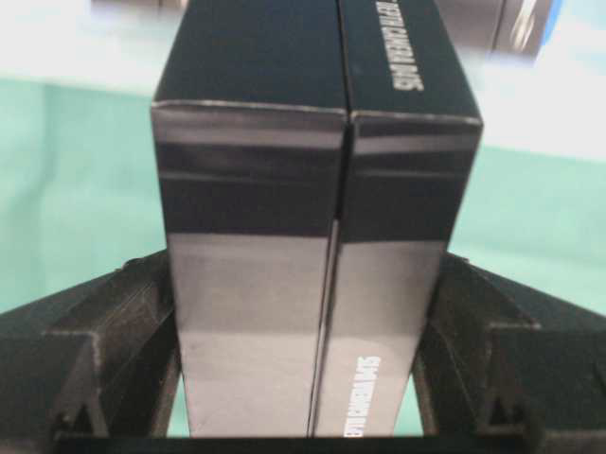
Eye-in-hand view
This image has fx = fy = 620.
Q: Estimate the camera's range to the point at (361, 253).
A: 0.105 m
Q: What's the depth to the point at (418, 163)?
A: 0.092 m
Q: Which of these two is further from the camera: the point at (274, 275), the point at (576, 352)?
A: the point at (274, 275)
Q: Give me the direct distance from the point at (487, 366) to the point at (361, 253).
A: 0.027 m
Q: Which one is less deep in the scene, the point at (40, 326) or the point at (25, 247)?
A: the point at (40, 326)
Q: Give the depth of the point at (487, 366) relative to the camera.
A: 0.095 m
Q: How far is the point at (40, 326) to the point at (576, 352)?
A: 0.078 m
